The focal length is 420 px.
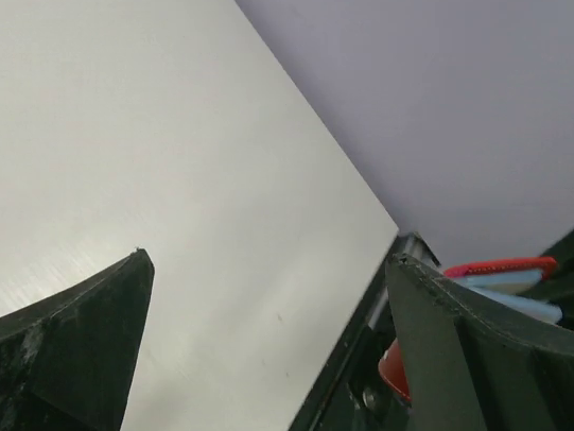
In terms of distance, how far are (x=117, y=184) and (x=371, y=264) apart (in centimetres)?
43.7

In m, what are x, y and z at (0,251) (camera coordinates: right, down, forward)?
(-0.237, 0.029, 0.342)

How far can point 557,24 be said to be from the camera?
0.59 metres

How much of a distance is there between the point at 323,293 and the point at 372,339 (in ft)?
0.35

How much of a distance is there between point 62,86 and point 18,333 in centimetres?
44.9

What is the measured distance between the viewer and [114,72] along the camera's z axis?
19.93 inches

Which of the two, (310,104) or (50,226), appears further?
(310,104)

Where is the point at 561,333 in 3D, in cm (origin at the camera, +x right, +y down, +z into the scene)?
(5.1, 2.2, 7.6)

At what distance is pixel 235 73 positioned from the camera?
678 mm

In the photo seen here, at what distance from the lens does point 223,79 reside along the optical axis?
2.134 ft

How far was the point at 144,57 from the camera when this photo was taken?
55.3cm

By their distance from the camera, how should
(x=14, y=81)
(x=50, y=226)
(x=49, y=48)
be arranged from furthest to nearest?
(x=49, y=48) > (x=14, y=81) > (x=50, y=226)

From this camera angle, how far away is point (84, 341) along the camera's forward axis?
0.10 meters

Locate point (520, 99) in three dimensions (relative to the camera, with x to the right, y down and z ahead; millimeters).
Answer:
(377, -188, 661)

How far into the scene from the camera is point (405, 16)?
2.251ft

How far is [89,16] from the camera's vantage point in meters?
0.52

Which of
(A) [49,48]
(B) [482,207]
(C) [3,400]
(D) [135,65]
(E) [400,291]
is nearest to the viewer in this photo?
(C) [3,400]

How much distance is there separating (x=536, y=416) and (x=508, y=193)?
765 mm

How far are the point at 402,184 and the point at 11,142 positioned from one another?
2.139 feet

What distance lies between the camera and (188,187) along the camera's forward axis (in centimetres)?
50.9

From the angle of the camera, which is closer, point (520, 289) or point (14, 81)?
point (520, 289)

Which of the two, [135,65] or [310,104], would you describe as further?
[310,104]

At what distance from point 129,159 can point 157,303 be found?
16.6 cm
